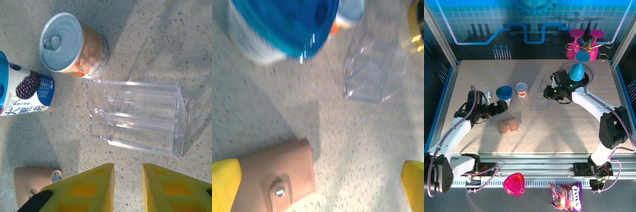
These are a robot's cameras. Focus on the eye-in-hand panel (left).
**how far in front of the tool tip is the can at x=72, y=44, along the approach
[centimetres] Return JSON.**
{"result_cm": 15.6}

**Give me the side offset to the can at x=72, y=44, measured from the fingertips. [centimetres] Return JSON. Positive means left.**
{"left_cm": 6.8}

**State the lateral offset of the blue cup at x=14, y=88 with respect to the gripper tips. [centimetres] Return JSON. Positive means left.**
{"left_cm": 15.5}

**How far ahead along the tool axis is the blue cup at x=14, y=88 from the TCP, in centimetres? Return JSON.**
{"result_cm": 15.4}

